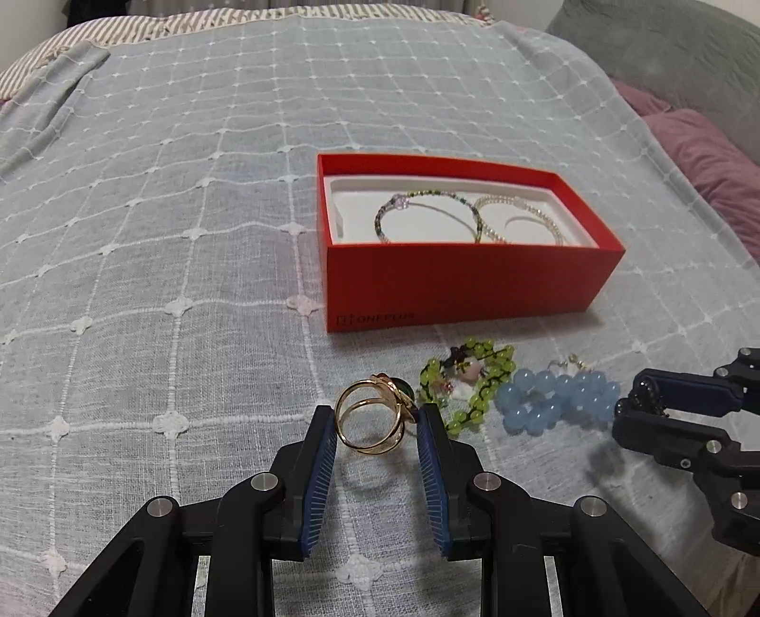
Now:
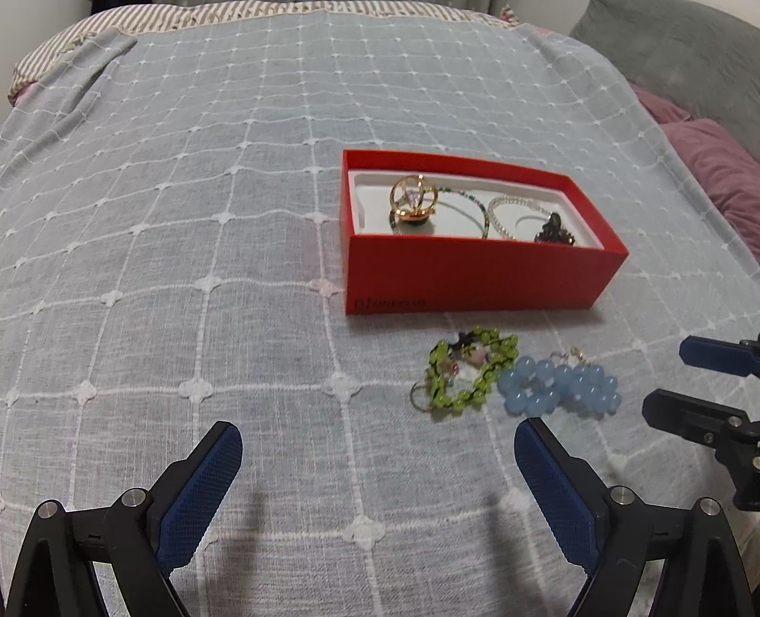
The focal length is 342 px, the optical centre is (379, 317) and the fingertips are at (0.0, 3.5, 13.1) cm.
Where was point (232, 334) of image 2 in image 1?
[206, 361]
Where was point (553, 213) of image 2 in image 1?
[542, 212]
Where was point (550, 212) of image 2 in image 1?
[539, 211]
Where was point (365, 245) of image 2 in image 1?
[344, 256]
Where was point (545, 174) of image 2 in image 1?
[530, 172]
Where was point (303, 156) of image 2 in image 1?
[278, 164]
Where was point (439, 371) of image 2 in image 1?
[431, 392]
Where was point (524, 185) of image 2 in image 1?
[510, 184]
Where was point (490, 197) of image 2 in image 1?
[475, 197]
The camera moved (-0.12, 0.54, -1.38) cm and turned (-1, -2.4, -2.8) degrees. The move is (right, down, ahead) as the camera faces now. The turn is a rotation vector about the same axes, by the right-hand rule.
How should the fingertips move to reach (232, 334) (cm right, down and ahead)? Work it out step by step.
In image 1: (206, 361)
Lens distortion: too large to triangulate
Estimated depth ≈ 16.0 cm
Right of the camera ≈ -7.4 cm
Down from the camera ≈ 0.8 cm
Offset = (right, down, depth) - fingertips = (-7.4, 0.8, 16.0) - (0.0, 3.5, 13.1) = (-7.4, -2.7, 2.9) cm
If I closed now, would that point be between the fingertips? no
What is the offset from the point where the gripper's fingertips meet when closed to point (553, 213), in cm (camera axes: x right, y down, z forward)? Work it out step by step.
In image 1: (542, 212)
Lens distortion: too large to triangulate
Estimated depth ≈ 19.5 cm
Right of the camera ≈ 11.4 cm
Down from the camera ≈ -6.8 cm
Offset = (right, down, depth) - fingertips = (11.4, -6.8, 19.5) - (0.0, 3.5, 13.1) = (11.4, -10.3, 6.4) cm
If I closed now, would that point be between the fingertips? no
